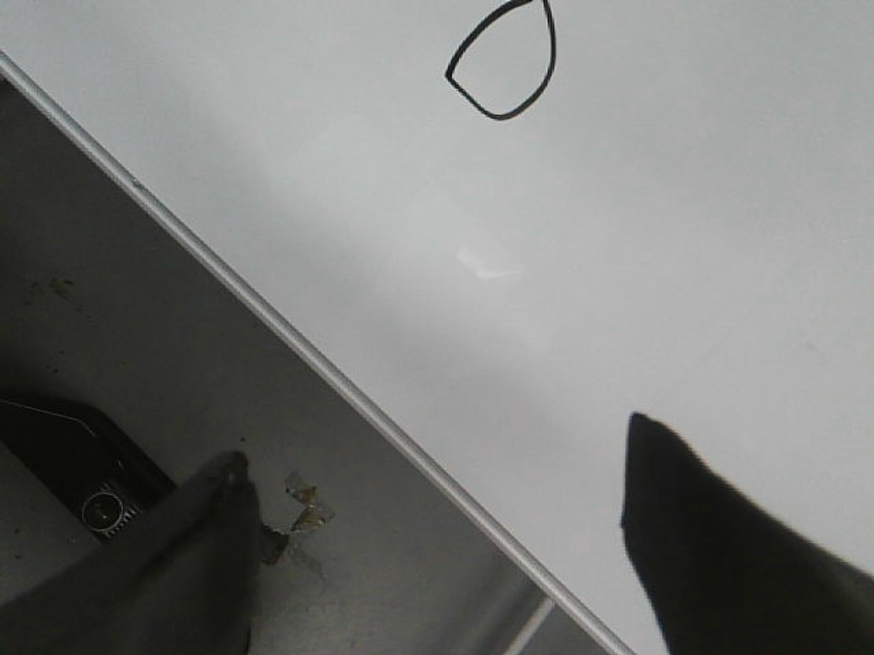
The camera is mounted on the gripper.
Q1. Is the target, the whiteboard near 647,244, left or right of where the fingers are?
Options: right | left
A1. right

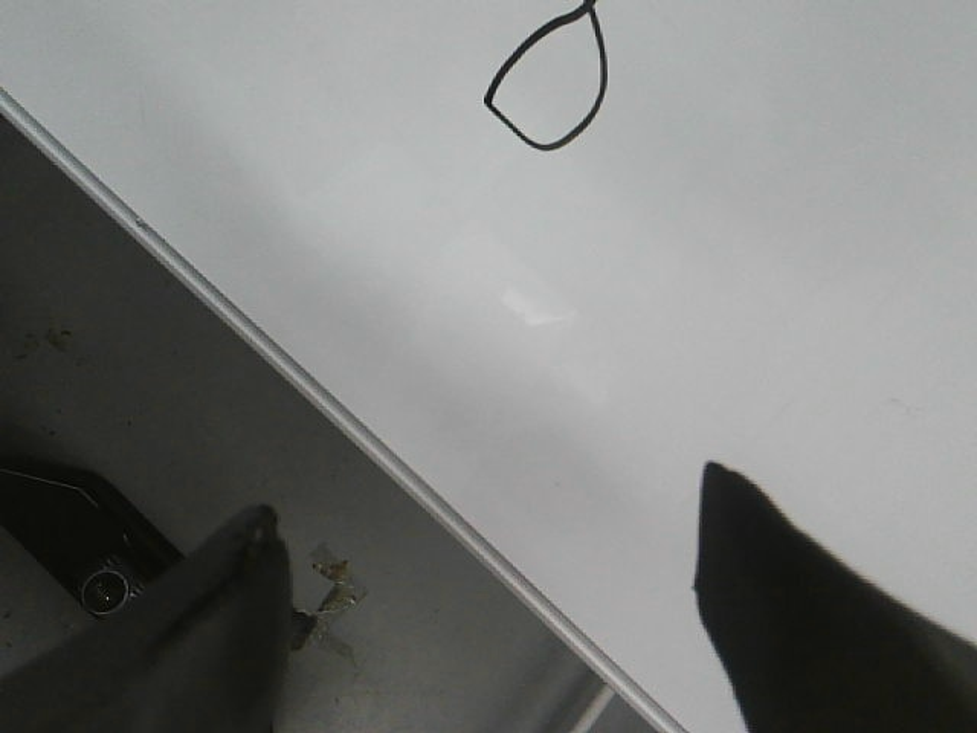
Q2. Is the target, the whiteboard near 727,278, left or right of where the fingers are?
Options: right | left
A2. right

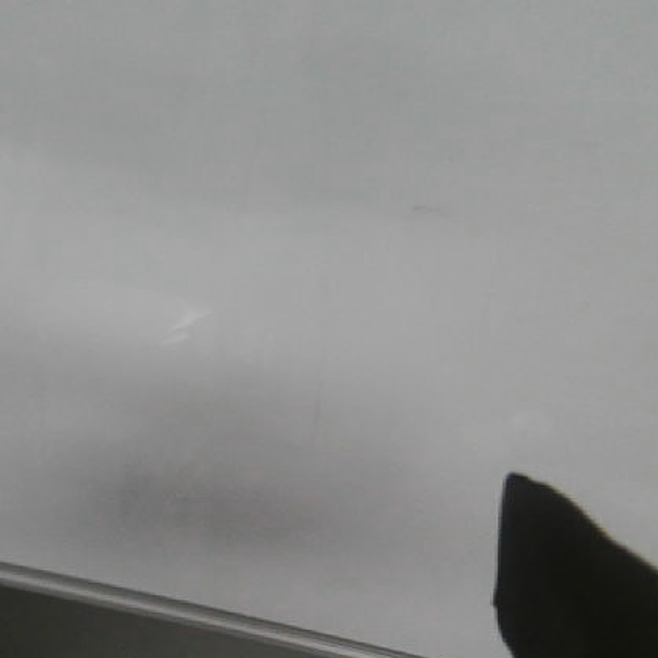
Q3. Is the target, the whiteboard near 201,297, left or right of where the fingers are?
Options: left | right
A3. left

